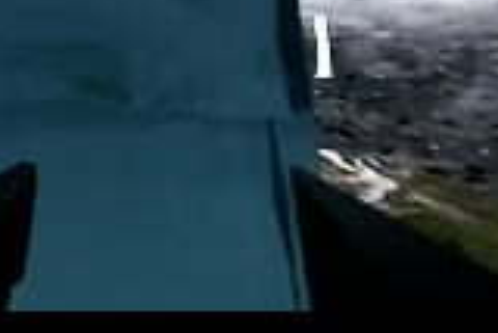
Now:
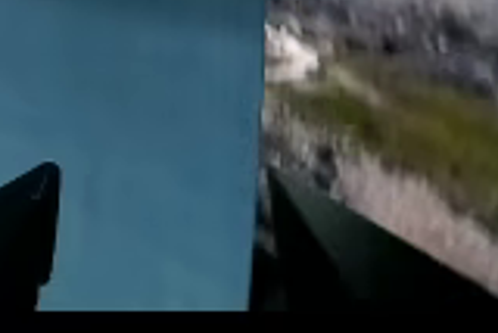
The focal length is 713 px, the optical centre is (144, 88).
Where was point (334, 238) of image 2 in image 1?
on the gripper
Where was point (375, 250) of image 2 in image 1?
on the gripper
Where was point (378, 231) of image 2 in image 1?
on the gripper
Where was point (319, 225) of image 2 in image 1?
on the gripper
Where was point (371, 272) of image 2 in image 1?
on the gripper
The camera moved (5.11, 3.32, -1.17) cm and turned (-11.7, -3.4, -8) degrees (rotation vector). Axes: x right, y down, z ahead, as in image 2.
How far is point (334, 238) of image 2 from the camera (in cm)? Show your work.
Match in image 1: it moves with the camera, so can't triangulate
Depth ≈ 14.5 cm
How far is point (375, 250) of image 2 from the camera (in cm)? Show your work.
Match in image 1: it moves with the camera, so can't triangulate
Depth ≈ 13.8 cm
